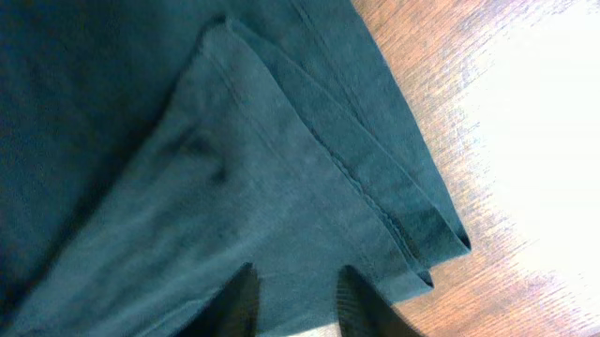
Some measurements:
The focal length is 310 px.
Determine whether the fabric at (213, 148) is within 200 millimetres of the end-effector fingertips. Yes
